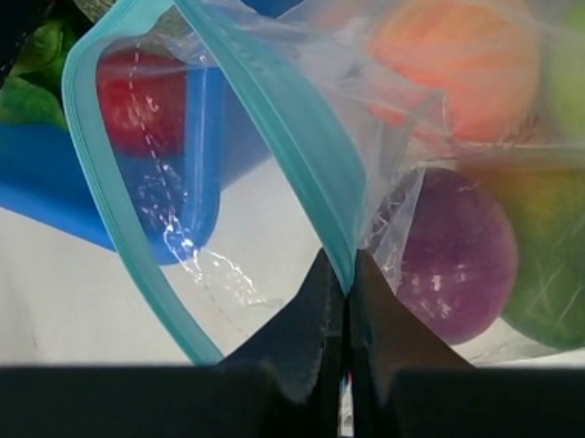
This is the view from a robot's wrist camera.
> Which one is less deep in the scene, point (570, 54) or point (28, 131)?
point (570, 54)
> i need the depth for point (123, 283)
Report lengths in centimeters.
51.3
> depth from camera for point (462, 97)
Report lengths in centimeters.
25.4
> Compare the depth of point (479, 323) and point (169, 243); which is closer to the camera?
point (479, 323)
